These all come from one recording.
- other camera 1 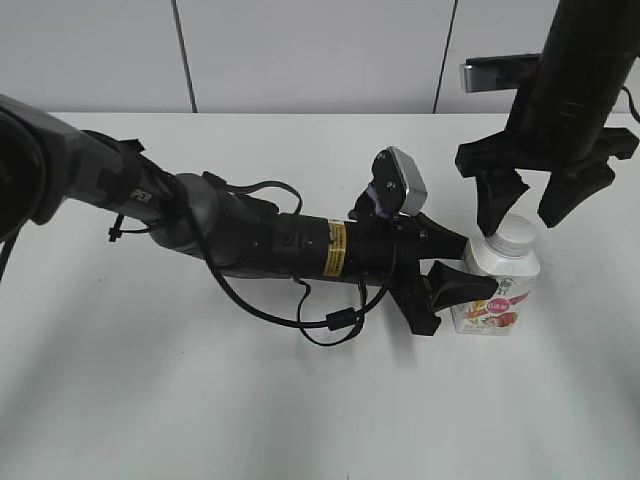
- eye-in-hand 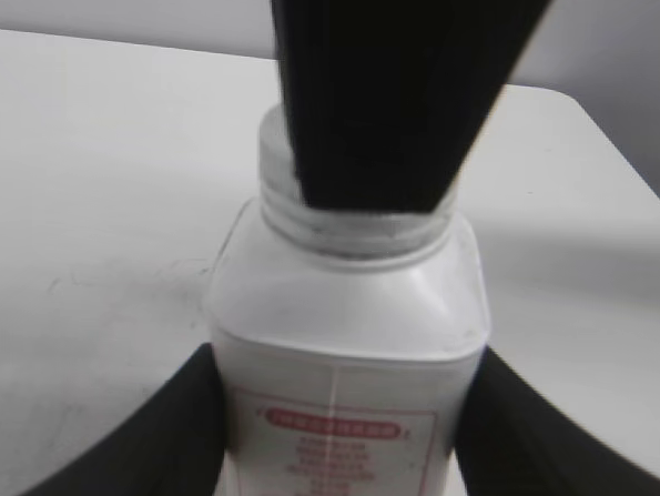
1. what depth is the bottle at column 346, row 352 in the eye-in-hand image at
9.7 cm
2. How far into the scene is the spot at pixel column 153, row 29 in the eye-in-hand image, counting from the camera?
52.2 cm
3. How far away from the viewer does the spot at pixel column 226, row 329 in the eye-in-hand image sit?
10.0 cm
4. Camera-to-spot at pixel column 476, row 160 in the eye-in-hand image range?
39.0 cm
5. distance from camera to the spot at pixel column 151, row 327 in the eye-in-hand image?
23.6 cm
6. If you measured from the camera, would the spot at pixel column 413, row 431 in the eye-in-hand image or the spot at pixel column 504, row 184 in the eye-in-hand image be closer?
the spot at pixel column 413, row 431 in the eye-in-hand image
